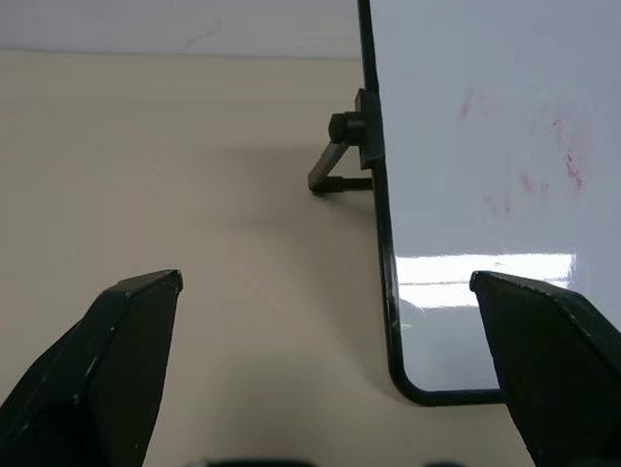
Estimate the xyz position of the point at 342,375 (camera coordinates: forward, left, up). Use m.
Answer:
(0.195, -0.014, -0.063)

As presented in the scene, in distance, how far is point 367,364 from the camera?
0.659 ft

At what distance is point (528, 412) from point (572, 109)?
0.178 metres

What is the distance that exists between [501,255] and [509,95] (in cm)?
7.7

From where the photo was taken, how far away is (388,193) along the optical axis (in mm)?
195

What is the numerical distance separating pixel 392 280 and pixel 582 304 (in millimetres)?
110

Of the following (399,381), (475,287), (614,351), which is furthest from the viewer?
(399,381)

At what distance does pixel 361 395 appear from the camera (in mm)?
189

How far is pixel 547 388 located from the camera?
0.076 m

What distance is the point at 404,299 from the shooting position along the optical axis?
0.182 metres

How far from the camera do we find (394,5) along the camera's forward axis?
0.212 meters

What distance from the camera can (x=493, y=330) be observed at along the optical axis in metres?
0.095

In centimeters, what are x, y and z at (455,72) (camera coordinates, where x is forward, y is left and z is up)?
(21.1, -6.8, 7.5)

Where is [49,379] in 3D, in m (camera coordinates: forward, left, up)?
(0.058, 0.036, -0.020)

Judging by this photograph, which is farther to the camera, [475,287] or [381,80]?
[381,80]

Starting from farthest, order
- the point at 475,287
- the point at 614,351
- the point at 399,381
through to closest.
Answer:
the point at 399,381
the point at 475,287
the point at 614,351

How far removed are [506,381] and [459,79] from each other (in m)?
0.162

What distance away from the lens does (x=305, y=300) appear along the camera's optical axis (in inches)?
8.82

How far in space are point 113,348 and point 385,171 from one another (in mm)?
153

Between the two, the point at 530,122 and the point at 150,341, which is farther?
the point at 530,122

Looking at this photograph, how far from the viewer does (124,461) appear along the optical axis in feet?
0.221

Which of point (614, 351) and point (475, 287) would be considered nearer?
point (614, 351)
